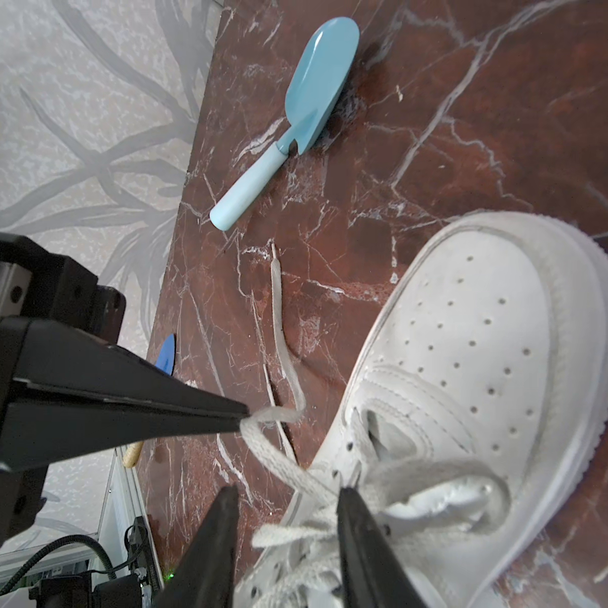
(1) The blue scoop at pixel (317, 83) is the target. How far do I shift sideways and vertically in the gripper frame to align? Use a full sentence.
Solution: To line the gripper up with the blue scoop at pixel (317, 83) in its own frame, it should move 0.03 metres to the right and 0.11 metres up.
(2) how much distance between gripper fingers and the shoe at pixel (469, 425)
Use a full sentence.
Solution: The gap from the gripper tips to the shoe at pixel (469, 425) is around 0.06 metres.
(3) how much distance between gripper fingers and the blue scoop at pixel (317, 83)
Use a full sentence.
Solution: The gap from the gripper tips to the blue scoop at pixel (317, 83) is around 0.28 metres.
